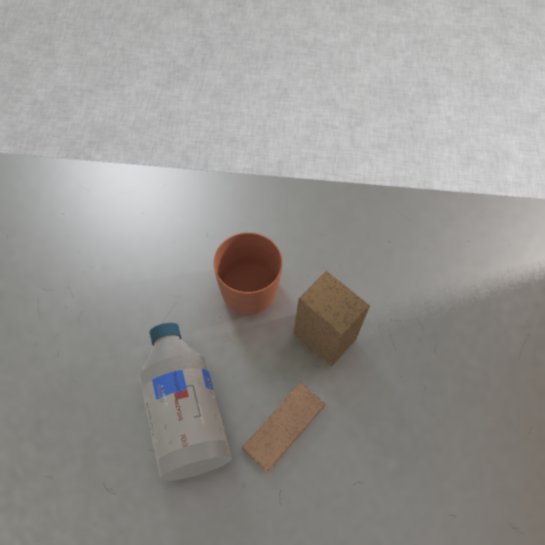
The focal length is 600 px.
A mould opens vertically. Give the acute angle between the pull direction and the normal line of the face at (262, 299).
86°
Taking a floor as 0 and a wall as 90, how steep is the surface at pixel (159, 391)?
29°
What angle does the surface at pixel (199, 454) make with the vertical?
78°
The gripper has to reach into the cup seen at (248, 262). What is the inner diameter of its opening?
6.8 centimetres
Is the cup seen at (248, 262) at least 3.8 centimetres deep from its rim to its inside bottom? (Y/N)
Y
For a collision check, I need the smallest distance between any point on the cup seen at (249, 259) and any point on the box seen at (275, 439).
9.0 centimetres
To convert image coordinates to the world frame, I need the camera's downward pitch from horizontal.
63°
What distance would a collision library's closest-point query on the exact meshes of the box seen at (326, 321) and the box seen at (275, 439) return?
3.7 centimetres
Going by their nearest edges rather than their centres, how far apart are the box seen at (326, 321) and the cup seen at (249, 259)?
3.7 centimetres
